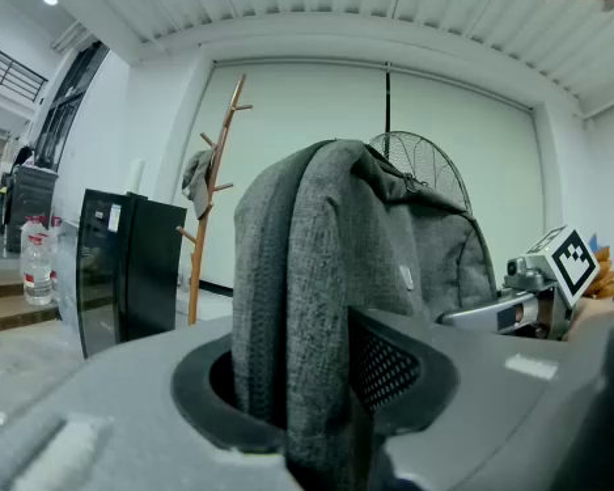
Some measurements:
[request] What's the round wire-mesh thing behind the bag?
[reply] Looks like a fan's guard.
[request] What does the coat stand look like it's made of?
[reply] It looks like it's made of wood.
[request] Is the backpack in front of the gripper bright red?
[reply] No, it's grey.
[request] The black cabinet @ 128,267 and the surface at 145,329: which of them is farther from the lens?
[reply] surface at 145,329
